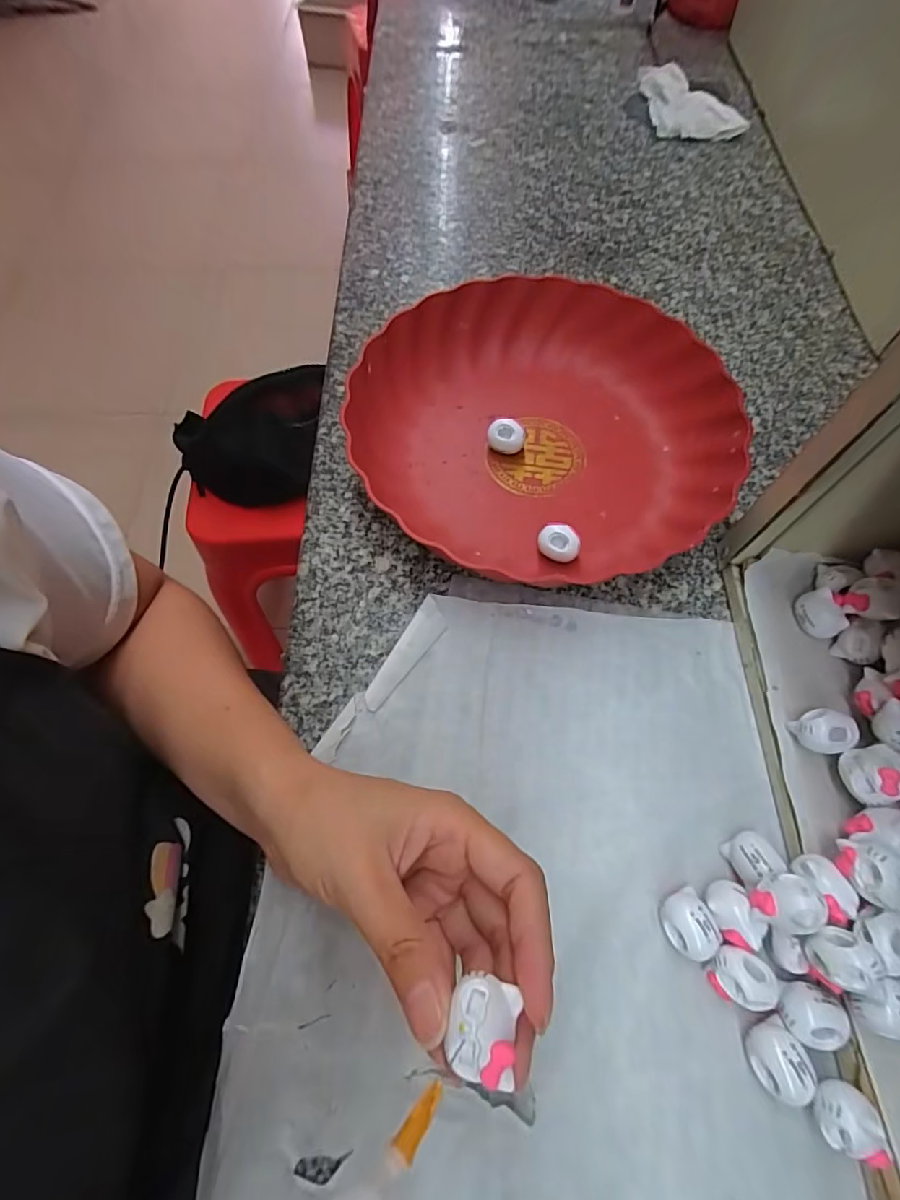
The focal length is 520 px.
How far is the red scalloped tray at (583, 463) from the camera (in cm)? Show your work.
Edge pixels: (342, 429), (750, 429)
Physical span ≈ 27.2 cm
Apparent span = 750 − 342 = 408 px
Depth = focal length × physical span ÷ apparent span = 520 × 27.2 ÷ 408 = 34.7 cm
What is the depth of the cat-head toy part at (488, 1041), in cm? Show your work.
Edge pixels: (489, 974), (478, 1087)
Physical span ≈ 3.3 cm
Apparent span = √((489 − 478)² + (1087 − 974)²) = 114 px
Depth = focal length × physical span ÷ apparent span = 520 × 3.3 ÷ 114 = 15.1 cm
